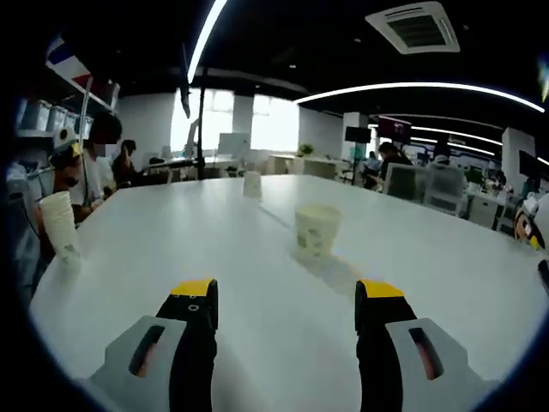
How wide is the white paper cup located at <317, 221>, so I know how far to open the claw? Answer in millimeters. Number only. 59
Depth of the white paper cup located at <317, 221> from the viewer? Answer in millimeters. Number only. 234
